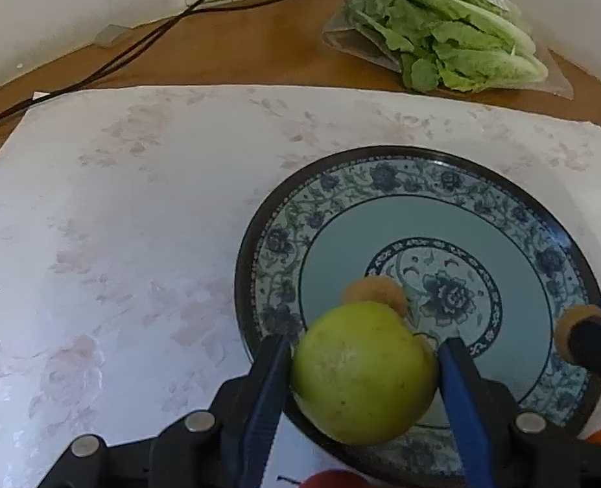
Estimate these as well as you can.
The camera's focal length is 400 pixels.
Tell me whether the spot at 524,308 is closer to the camera than the spot at 305,342.
Answer: No.
Give me the depth of the spot at 119,238. Answer in m.
Answer: 0.188
closer to camera: the spot at 588,397 or the spot at 321,26?
Answer: spot at 588,397
The spot at 524,44 further away than the spot at 455,332?
Answer: Yes.
distance from the spot at 119,238 to the spot at 524,44 (m)?
Answer: 0.375
